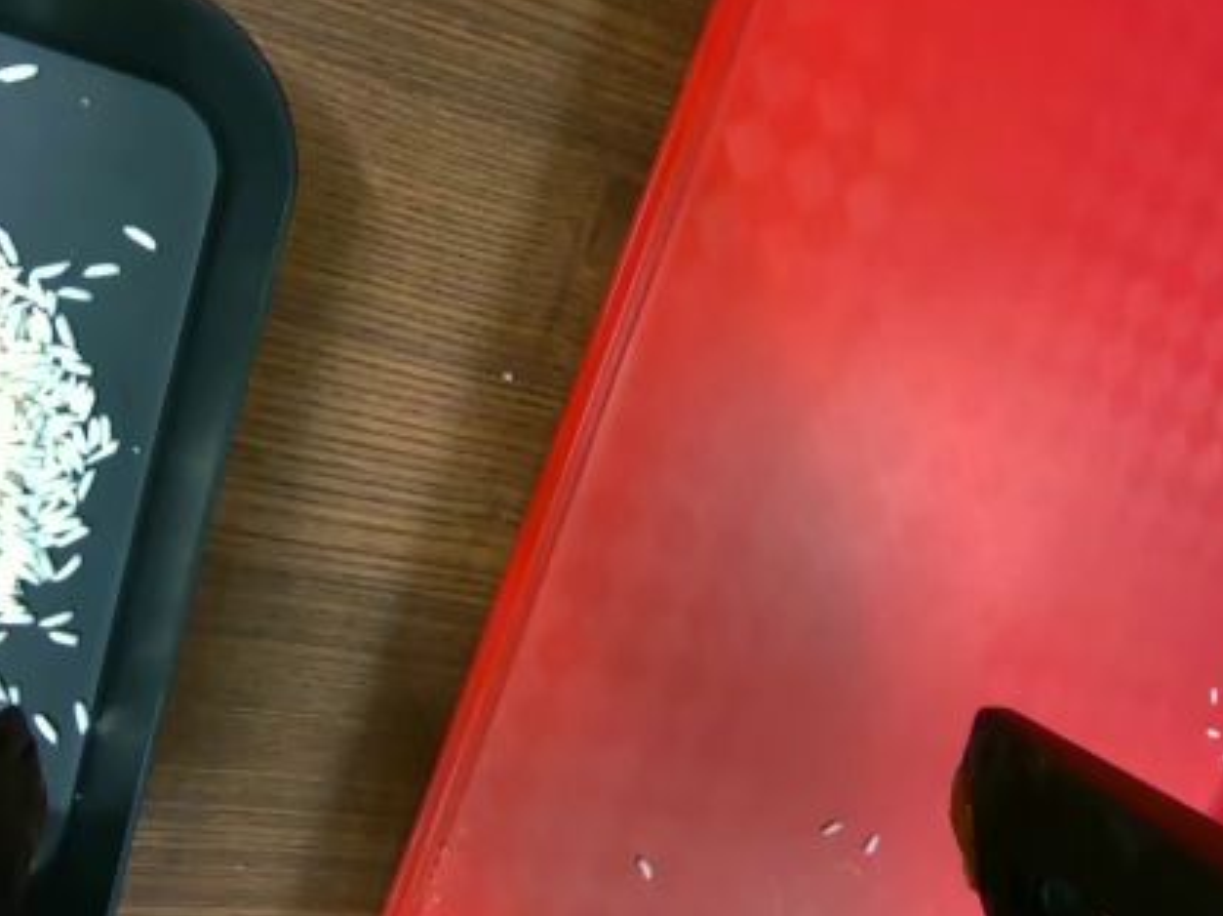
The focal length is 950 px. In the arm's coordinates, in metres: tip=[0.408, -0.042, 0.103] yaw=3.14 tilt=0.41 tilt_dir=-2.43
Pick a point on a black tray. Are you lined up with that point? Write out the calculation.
Black tray: pixel (144, 130)
Going straight down, the gripper lands at: (336, 481)
Gap right in the picture ≈ -0.033 m
Gap up in the picture ≈ 0.070 m
Picture right, in the arm's axes = (cos(yaw), sin(yaw)) = (cos(3.14), sin(3.14)) = (-1.000, 0.002)
Picture up, in the arm's axes = (-sin(yaw), cos(yaw)) = (-0.002, -1.000)
Move = gap right × picture right + gap up × picture up = -0.033 × (-1.000, 0.002) + 0.070 × (-0.002, -1.000) = (0.033, -0.070) m
New position = tip + move = (0.408, -0.042) + (0.033, -0.070) = (0.441, -0.112) m
Distance to move = √(0.033² + (-0.070)²) = 0.077 m
Lined up (within 0.02 m)? 0.077 ≥ 0.02, so no
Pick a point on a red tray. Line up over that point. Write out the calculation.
Red tray: pixel (996, 452)
Going straight down, the gripper lands at: (336, 481)
Gap right in the picture ≈ 0.176 m
Gap up in the picture ≈ -0.005 m (measured parallel to the ground, though from here the point appears above the landing spot)
Picture right, in the arm's axes = (cos(yaw), sin(yaw)) = (cos(3.14), sin(3.14)) = (-1.000, 0.002)
Picture up, in the arm's axes = (-sin(yaw), cos(yaw)) = (-0.002, -1.000)
Move = gap right × picture right + gap up × picture up = 0.176 × (-1.000, 0.002) + (-0.005) × (-0.002, -1.000) = (-0.176, 0.005) m
New position = tip + move = (0.408, -0.042) + (-0.176, 0.005) = (0.232, -0.037) m
Distance to move = √((-0.176)² + 0.005²) = 0.176 m
Lined up before moving (within 0.02 m)? 0.176 ≥ 0.02, so no
